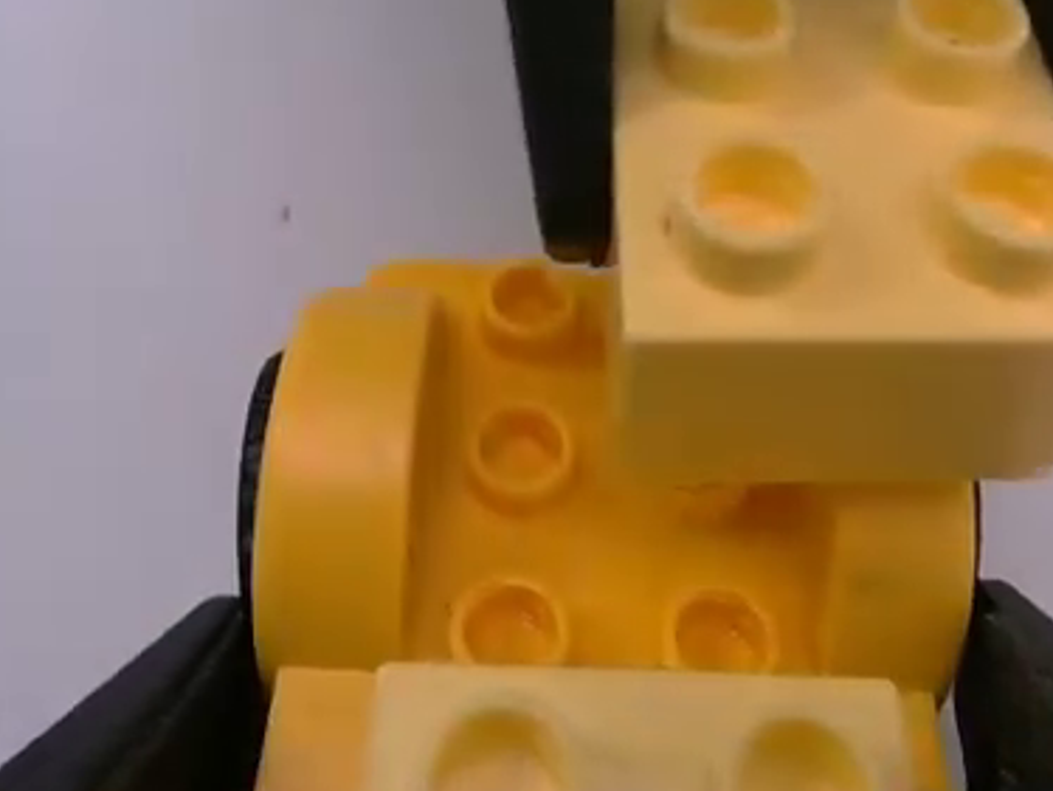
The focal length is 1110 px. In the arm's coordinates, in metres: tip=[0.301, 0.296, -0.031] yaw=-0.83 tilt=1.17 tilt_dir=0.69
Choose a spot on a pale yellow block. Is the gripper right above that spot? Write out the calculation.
Pale yellow block: at (848, 370)
Going straight down, the gripper lands at: (602, 659)
Gap right in the picture ≈ 0.010 m
Gap up in the picture ≈ 0.004 m
Picture right, in the arm's axes = (cos(yaw), sin(yaw)) = (cos(-0.83), sin(-0.83)) = (0.675, -0.738)
Picture up, in the arm's axes = (-sin(yaw), cos(yaw)) = (0.738, 0.675)
Move = gap right × picture right + gap up × picture up = 0.010 × (0.675, -0.738) + 0.004 × (0.738, 0.675) = (0.010, -0.005) m
Goal = tip + move = (0.301, 0.296) + (0.010, -0.005) = (0.311, 0.291) m
Length of the move = √(0.010² + (-0.005)²) = 0.011 m
Lined up (within 0.02 m)? 0.011 < 0.02, so yes
